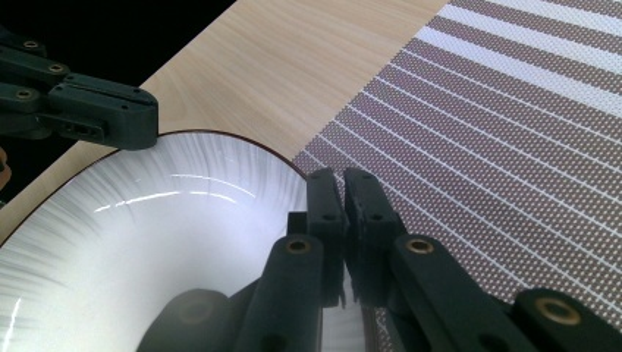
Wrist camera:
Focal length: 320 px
Work out how far the point at (236, 242) is from the point at (587, 219). (in inches) Digits only.

6

closest to cam between the point at (396, 131) and the point at (587, 219)?

point at (587, 219)

Find the depth of the point at (377, 153). (in inches) Digits only.

7

What depth does the camera see the point at (517, 261) at? (in inches) Digits only.

5

I wonder if the point at (236, 242) is further away from the camera than the point at (550, 228). Reply YES or NO.

YES

Work out how far the point at (138, 125) is from the camera's viewpoint. (in inches) Digits only.

6

Can you measure the point at (377, 153) to the point at (550, 228)? (in inches) Digits only.

3

